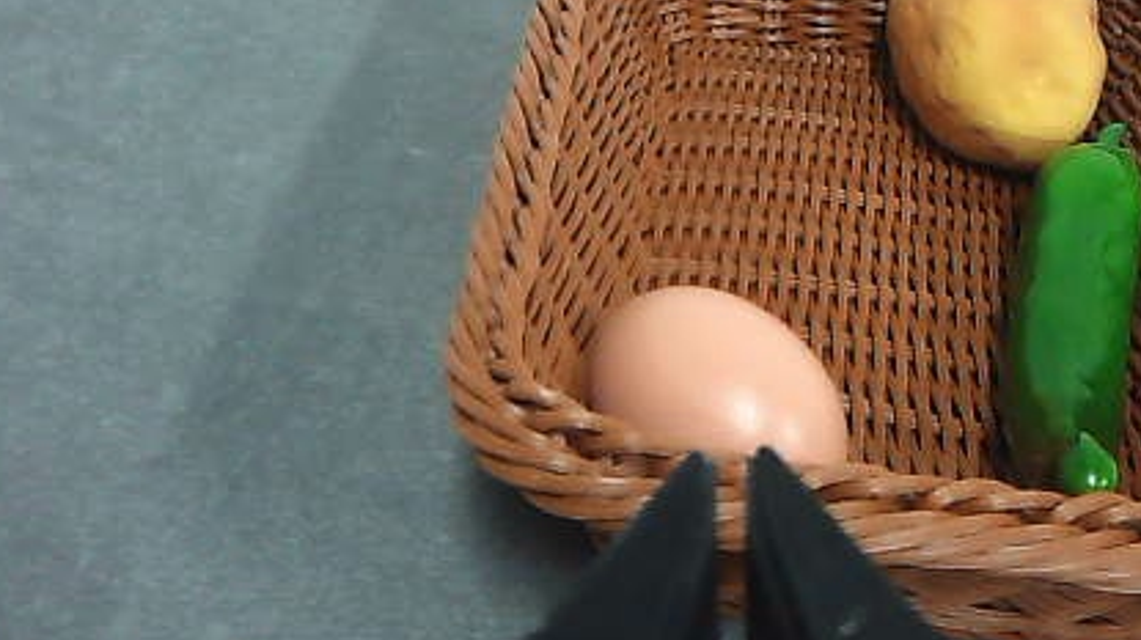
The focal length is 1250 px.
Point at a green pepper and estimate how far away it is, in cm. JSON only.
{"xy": [1076, 281], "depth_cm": 30.6}
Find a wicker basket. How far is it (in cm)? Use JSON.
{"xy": [707, 130], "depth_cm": 38.9}
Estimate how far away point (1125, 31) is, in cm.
39.9
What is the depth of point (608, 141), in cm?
32.1
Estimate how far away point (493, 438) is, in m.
0.205
